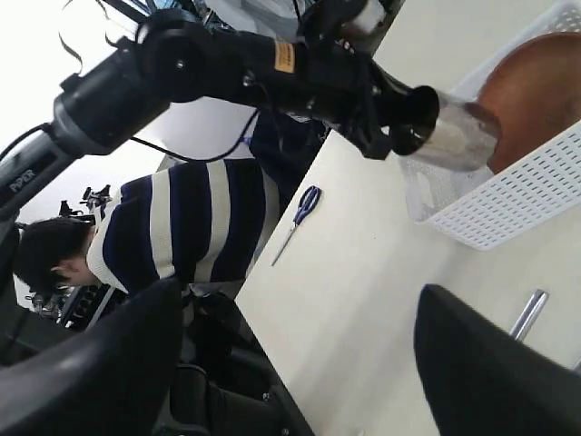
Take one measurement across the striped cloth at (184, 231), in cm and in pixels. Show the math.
Actual span ≈ 35.1 cm
Endpoints: (176, 166), (190, 281)
Apparent span = √((190 - 176)² + (281 - 166)²) = 116 px
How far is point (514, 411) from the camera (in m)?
0.072
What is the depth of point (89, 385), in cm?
6.9
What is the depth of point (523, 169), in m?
0.383
